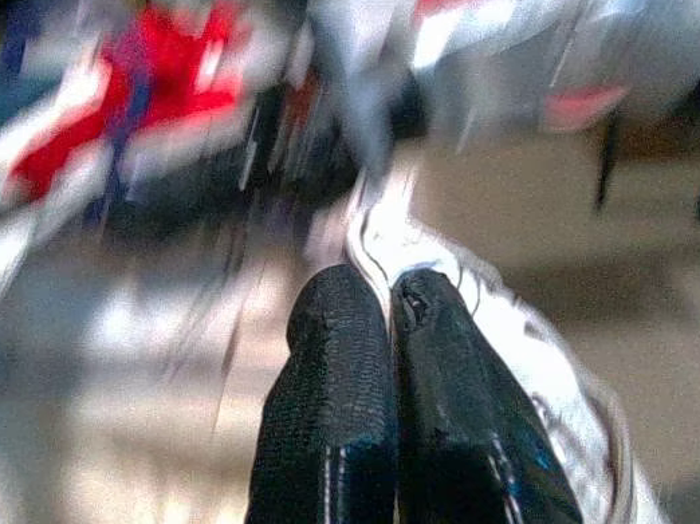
Work out how far the spot at pixel (675, 39) is from the camera's viewpoint. In centimeters, please. Tell me briefly.
=> Approximately 21.5 centimetres.
How far off is the spot at pixel (479, 90) from whoever took this picture in centimeters? Tell me briefly.
=> Roughly 21.4 centimetres from the viewpoint.
Work out how far the spot at pixel (313, 47) is from the camera's viewpoint. In centimeters, please. Tell me briefly.
=> Roughly 19.9 centimetres from the viewpoint.
Depth to the spot at pixel (388, 122), please. In centimeters, please. Tell me briefly.
=> 21.2 centimetres or so.
